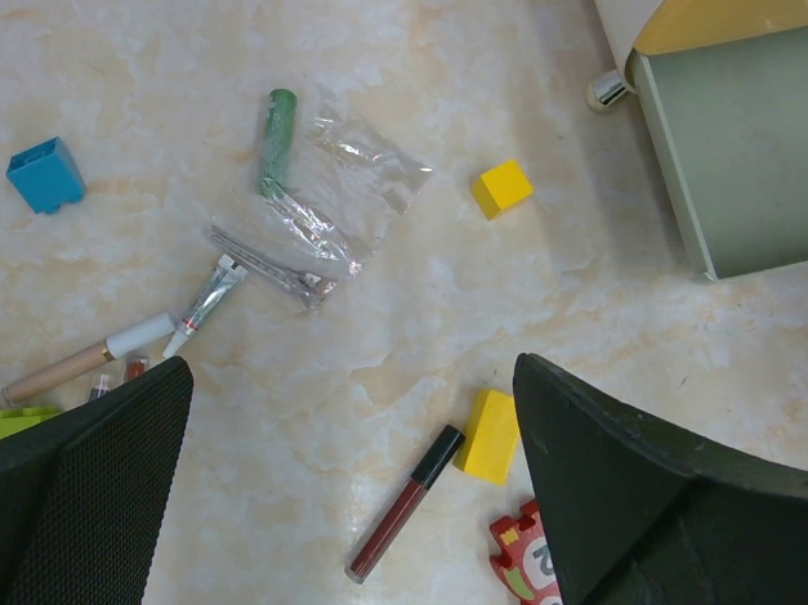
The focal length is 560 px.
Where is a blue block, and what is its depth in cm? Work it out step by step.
Location: (44, 176)
Endpoints: (31, 149), (58, 208)
Size in pixels = sqrt((58 - 31)**2 + (208 - 149)**2) = 65 px
Real size ~ 3.8 cm
Depth = focal length * real size / size in pixels = 560 * 3.8 / 65 = 32.7 cm
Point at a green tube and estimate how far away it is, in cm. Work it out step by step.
Location: (284, 99)
Endpoints: (269, 198), (285, 89)
Size in pixels = sqrt((285 - 269)**2 + (198 - 89)**2) = 110 px
Real size ~ 7.0 cm
Depth = focal length * real size / size in pixels = 560 * 7.0 / 110 = 35.6 cm
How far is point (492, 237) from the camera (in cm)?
36.0
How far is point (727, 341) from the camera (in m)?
0.36
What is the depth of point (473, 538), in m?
0.33
